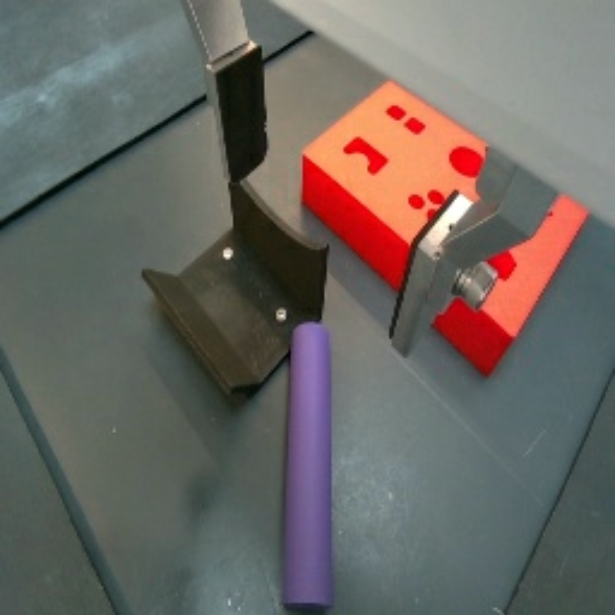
1. Looking at this photo, is the surface at (344, 570) or the surface at (390, 308) farther from where the picture was taken? Use a full sentence.
Of the surface at (344, 570) and the surface at (390, 308), the camera is farther from the surface at (390, 308).
2. Say which is nearer to the lens: the surface at (282, 82) or the surface at (133, 460). Use a full sentence.
Of the surface at (282, 82) and the surface at (133, 460), the camera is closer to the surface at (133, 460).
3. How far away from the viewer does the peg sit? No need to be exact. Use a full sentence. Not visible? Then just say "N/A".
From the viewpoint of this photo, the peg is 258 millimeters away.
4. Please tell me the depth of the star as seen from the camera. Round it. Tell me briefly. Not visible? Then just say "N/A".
N/A
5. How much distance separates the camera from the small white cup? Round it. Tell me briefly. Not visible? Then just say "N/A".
N/A
